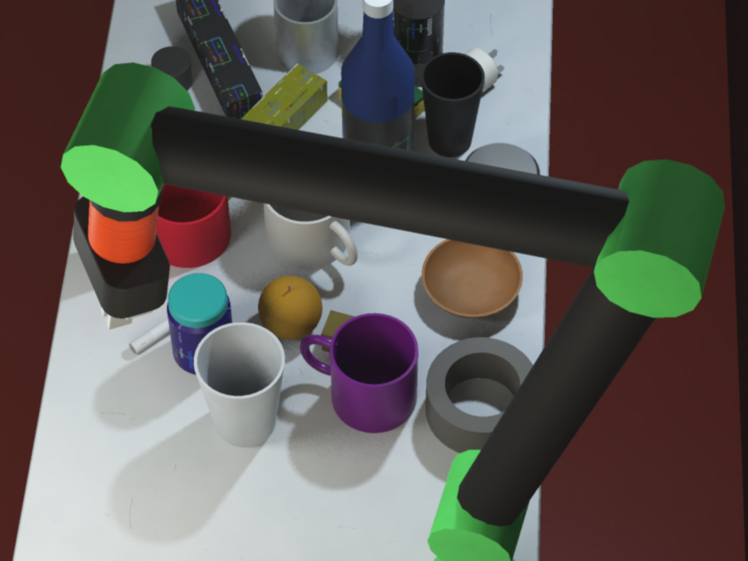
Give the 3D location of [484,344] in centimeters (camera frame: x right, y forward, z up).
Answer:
(11.2, 219.9, -6.4)

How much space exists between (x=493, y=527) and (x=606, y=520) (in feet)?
3.350

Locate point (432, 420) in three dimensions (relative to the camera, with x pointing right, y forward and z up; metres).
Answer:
(0.059, 2.177, -0.141)

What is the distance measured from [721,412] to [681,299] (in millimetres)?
1492

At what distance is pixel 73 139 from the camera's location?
160.5 centimetres

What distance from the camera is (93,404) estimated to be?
2.215 metres

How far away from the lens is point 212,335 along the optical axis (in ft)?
6.984

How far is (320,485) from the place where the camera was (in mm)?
2160

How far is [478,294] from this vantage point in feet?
7.506

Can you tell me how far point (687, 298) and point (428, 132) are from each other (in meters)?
0.897

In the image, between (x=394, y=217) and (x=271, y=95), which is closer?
(x=394, y=217)

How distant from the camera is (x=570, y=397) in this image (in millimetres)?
1686

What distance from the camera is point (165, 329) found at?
2.254 metres

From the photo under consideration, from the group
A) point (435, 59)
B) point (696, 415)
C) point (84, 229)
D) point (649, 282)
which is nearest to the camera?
point (649, 282)

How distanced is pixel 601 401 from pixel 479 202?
1484mm

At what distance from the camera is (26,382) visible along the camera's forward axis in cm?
301.0

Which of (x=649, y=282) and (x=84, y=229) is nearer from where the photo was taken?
(x=649, y=282)
